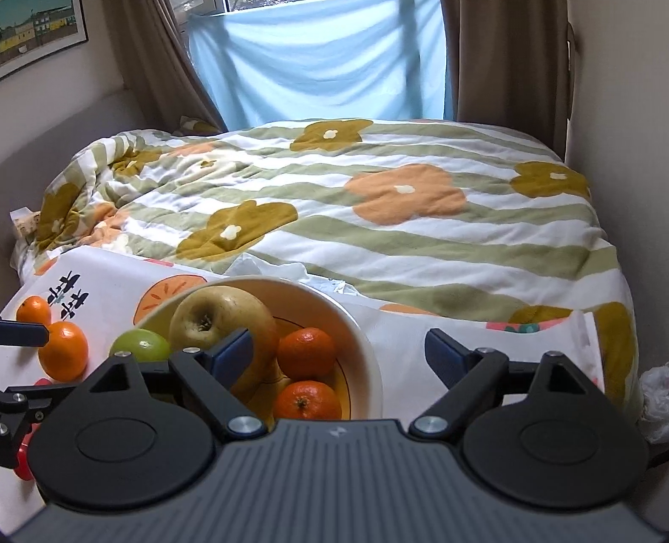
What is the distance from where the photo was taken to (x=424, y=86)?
1200 mm

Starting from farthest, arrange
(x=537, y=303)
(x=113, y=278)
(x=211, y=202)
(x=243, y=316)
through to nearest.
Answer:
(x=211, y=202) > (x=537, y=303) > (x=113, y=278) > (x=243, y=316)

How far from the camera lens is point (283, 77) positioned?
4.366 ft

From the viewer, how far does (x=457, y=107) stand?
1108 mm

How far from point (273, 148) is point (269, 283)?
37.38 inches

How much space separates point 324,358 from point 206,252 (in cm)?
57.0

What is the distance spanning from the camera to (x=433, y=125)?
0.950m

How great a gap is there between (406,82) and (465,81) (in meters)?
0.312

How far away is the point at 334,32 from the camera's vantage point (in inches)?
44.17

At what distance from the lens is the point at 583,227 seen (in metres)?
0.471

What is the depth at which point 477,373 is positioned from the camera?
0.078 meters

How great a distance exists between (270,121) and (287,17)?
0.567 meters

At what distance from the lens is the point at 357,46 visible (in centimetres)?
114.9

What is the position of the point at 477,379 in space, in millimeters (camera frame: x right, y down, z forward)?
(38, 29, 75)

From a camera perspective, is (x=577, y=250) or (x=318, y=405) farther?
(x=577, y=250)

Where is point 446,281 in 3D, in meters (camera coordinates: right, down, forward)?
(0.180, 0.016, 0.487)

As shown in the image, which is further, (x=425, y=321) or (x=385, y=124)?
(x=385, y=124)

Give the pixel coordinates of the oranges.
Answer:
[63, 352]
